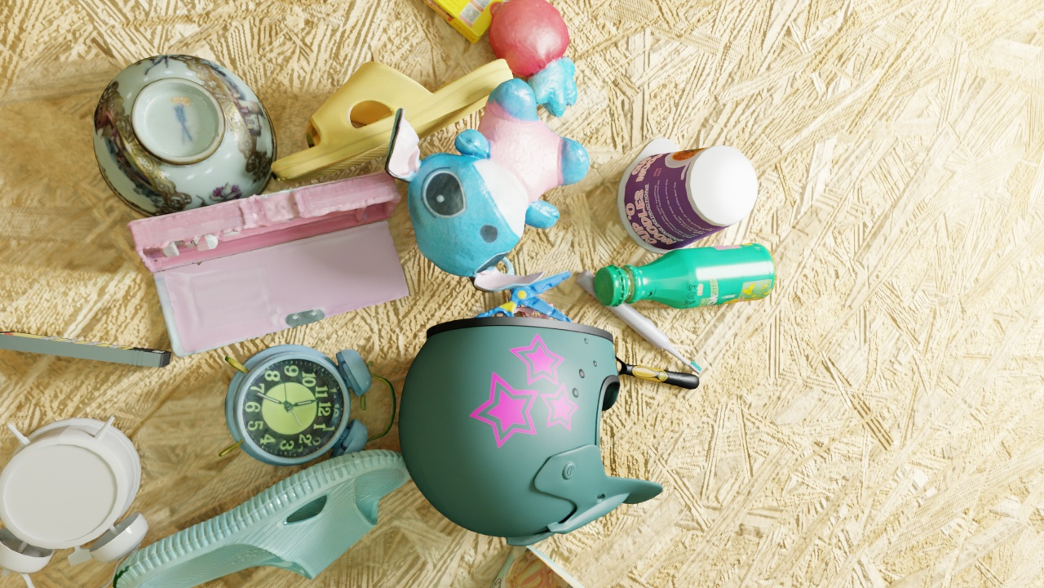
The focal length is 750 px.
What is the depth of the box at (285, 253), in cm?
69.2
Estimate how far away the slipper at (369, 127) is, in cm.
72.7
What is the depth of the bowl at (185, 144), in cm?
66.6
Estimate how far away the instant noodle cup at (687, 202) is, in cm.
81.8
